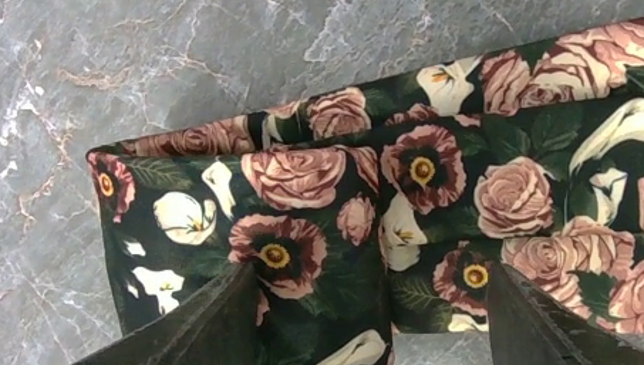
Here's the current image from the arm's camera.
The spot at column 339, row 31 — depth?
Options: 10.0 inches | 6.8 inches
6.8 inches
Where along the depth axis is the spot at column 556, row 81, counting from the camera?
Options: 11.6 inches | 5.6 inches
5.6 inches
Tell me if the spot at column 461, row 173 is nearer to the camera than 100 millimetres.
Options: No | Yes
No
